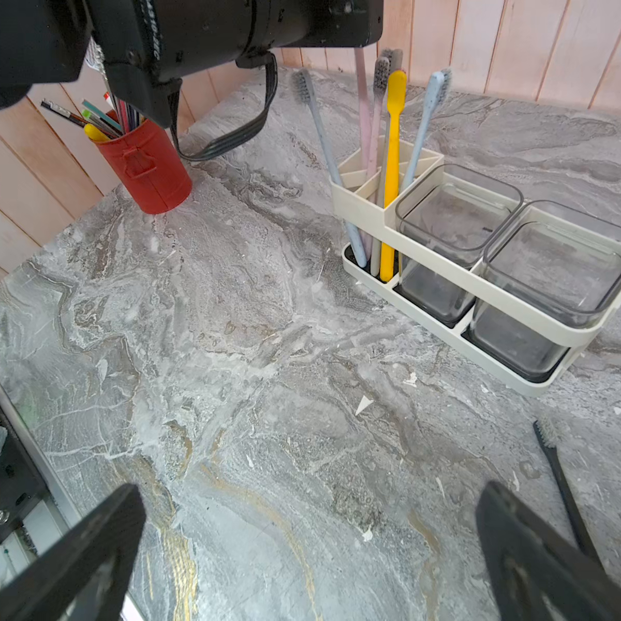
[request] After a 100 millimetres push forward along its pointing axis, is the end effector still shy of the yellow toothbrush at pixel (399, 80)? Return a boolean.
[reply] true
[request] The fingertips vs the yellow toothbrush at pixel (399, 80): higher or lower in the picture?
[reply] lower
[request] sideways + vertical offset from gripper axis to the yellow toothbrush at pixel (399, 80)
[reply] 60 millimetres right, 112 millimetres up
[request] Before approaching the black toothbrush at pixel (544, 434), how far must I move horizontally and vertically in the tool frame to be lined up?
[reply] 179 millimetres right, 115 millimetres down
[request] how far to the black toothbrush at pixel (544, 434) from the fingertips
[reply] approximately 253 millimetres
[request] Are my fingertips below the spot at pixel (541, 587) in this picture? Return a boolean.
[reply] false
